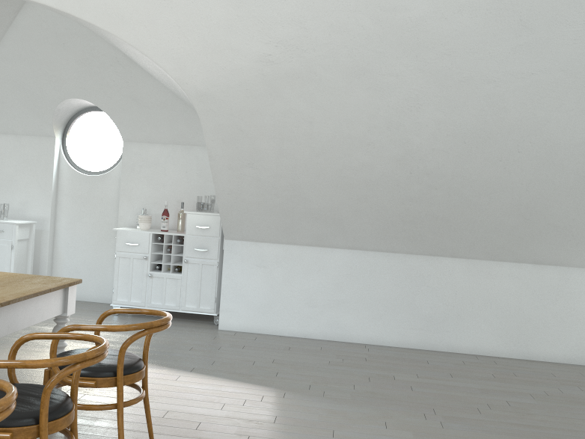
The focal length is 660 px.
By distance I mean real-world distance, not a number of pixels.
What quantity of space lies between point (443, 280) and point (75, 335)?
4325 mm

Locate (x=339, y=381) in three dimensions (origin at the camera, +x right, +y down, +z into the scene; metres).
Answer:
(0.35, 1.23, 5.07)

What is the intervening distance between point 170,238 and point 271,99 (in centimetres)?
271

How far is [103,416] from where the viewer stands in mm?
3873

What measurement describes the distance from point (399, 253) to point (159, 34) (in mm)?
3189

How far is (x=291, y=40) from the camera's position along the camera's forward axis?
446 centimetres

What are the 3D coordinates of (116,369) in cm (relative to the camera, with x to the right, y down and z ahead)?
(-85, 73, 317)

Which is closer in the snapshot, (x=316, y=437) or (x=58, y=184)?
(x=316, y=437)

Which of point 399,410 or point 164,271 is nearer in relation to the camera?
point 399,410

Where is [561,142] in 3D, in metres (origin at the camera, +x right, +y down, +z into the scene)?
(1.98, -0.57, 4.99)

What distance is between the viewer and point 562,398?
16.8ft

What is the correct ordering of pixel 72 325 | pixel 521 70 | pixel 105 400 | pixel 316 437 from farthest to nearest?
pixel 521 70 → pixel 105 400 → pixel 316 437 → pixel 72 325

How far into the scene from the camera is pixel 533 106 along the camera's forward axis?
15.5 ft

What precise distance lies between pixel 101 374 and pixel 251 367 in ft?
7.46

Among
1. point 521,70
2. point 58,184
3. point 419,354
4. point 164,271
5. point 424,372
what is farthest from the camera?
point 58,184

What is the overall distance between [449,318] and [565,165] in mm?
1949

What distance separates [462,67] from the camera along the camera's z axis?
4.50m

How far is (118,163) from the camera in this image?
761 centimetres

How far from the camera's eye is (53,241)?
763 centimetres

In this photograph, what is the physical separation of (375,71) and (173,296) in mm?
3441

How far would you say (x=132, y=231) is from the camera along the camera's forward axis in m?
6.90

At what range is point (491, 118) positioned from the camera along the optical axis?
191 inches

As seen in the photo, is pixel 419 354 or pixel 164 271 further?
pixel 164 271
